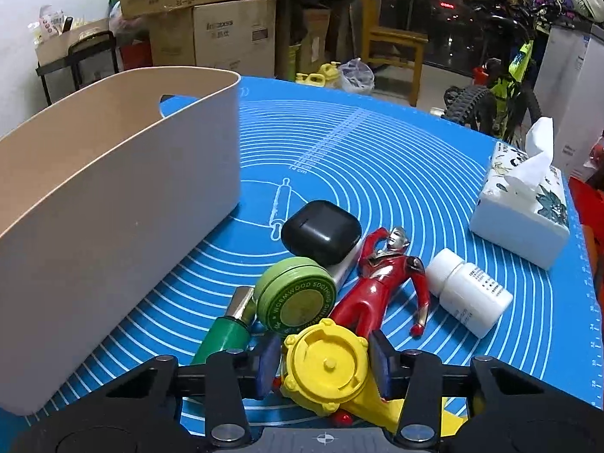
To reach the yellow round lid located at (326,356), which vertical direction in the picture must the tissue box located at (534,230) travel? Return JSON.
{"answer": "down"}
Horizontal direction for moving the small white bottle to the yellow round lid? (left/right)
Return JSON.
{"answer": "left"}
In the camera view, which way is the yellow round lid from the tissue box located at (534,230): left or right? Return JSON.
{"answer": "left"}
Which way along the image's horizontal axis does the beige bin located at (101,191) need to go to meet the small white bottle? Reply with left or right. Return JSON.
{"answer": "right"}
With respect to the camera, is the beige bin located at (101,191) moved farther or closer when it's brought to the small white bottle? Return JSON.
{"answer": "farther"}
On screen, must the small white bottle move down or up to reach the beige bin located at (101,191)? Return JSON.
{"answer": "up"}
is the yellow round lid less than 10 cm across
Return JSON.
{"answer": true}
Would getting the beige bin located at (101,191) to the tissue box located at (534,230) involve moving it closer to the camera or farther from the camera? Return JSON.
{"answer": "farther"}
